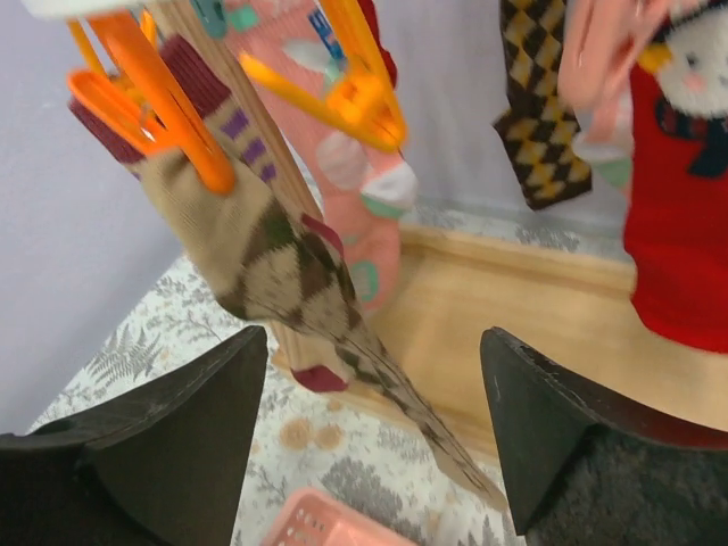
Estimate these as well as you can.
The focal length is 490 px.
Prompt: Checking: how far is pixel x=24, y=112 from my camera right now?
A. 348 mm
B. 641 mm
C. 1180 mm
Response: B

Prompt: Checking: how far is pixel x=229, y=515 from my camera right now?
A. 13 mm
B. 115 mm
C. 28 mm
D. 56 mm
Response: B

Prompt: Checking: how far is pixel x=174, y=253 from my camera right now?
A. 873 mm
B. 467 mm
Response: A

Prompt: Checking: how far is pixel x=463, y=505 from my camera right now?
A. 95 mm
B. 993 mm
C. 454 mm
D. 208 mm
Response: C

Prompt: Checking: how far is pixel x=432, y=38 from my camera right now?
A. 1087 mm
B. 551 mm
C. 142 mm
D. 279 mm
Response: B

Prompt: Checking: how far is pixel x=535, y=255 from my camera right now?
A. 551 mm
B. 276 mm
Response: A

